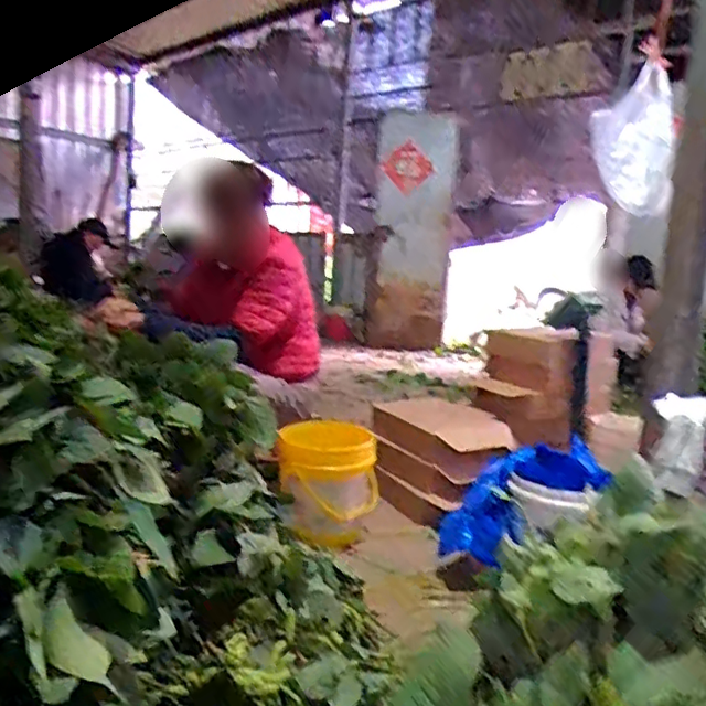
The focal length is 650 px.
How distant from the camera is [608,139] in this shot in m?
1.64

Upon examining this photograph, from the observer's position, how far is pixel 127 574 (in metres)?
0.66

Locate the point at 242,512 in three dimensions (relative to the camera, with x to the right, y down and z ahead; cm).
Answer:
(-18.1, 26.1, 106.7)

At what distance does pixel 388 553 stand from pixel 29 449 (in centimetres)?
111.5

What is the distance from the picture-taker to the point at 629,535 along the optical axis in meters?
0.64

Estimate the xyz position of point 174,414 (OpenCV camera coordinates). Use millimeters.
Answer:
(-289, 99, 1056)

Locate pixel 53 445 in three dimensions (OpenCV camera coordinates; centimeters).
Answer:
(-32.0, 9.8, 69.7)

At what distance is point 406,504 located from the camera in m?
1.72

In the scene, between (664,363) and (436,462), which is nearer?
(436,462)

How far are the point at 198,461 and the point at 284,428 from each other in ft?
1.36

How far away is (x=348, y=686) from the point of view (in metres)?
0.84

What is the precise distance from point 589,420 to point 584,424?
19mm

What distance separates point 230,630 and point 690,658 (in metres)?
0.57

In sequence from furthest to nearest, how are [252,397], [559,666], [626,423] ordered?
[626,423] > [252,397] > [559,666]

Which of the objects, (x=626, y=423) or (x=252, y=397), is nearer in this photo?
(x=252, y=397)

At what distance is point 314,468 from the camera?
1.55 m

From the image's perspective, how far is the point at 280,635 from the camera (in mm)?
896

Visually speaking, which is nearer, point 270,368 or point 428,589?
point 428,589

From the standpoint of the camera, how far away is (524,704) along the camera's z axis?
0.57 m

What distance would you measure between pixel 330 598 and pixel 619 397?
1.31 m

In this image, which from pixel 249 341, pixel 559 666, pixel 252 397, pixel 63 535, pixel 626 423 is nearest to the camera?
pixel 559 666

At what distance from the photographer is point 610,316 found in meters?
1.98

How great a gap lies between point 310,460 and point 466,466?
423mm
